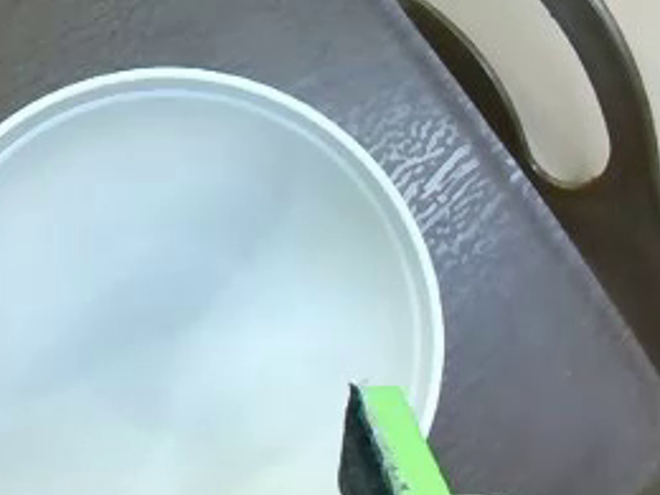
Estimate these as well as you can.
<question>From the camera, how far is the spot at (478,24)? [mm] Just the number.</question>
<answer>252</answer>
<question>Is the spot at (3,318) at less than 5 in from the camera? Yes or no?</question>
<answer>no</answer>
